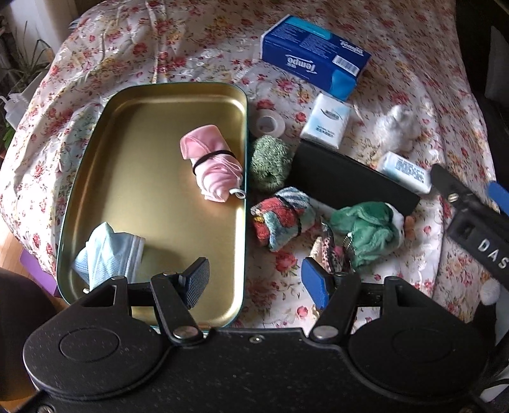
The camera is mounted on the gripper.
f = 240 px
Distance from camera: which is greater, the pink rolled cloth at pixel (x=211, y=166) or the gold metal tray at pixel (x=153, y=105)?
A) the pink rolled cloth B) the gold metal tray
B
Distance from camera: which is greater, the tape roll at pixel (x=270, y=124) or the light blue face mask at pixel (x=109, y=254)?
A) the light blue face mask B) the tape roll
B
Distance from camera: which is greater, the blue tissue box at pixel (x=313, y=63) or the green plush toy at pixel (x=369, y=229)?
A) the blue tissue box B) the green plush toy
A
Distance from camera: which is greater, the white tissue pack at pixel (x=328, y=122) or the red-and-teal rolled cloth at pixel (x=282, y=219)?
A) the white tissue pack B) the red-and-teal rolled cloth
A
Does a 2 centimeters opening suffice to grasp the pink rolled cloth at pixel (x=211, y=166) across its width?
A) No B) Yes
A
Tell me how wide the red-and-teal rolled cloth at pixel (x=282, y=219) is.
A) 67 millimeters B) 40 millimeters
A
